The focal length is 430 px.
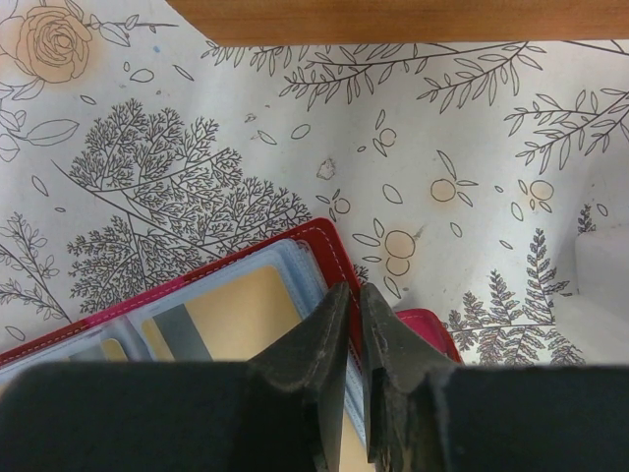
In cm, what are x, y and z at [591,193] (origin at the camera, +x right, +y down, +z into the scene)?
(9.5, -1.5, 13.7)

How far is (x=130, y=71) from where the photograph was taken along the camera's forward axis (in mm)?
156

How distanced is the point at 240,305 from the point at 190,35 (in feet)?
0.31

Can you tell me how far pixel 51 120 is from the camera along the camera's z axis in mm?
163

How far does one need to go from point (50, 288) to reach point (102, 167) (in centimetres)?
5.2

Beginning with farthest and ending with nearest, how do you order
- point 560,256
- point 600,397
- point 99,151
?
point 99,151 > point 560,256 > point 600,397

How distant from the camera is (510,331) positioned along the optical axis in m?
0.15

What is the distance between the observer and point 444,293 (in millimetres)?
149

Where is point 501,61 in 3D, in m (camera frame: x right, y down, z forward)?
(0.063, -0.058, 0.137)

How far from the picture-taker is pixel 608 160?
0.14 metres

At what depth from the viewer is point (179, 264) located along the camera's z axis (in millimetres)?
163

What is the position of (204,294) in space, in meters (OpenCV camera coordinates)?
(-0.039, 0.021, 0.155)

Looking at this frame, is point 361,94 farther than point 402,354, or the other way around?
point 361,94

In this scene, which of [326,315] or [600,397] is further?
[326,315]

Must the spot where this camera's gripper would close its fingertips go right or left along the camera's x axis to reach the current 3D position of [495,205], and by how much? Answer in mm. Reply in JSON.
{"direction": "right", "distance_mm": 49}

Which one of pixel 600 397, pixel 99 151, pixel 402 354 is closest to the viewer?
pixel 600 397

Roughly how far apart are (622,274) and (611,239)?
0.02 metres

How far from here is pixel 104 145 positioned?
0.16 meters

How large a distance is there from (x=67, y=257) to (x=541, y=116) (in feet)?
0.59

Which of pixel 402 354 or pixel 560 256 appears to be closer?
pixel 402 354

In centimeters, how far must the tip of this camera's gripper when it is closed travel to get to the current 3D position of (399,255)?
2.1

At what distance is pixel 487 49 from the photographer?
13.7 centimetres

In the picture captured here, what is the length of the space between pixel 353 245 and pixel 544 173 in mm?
71

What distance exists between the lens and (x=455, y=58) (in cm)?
13.9

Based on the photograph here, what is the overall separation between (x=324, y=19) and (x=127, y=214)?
99 mm

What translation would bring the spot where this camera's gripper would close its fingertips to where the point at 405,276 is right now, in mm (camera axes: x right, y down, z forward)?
(19, -5, 2)

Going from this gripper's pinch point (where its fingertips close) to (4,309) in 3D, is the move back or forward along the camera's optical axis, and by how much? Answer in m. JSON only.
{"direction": "forward", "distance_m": 0.027}
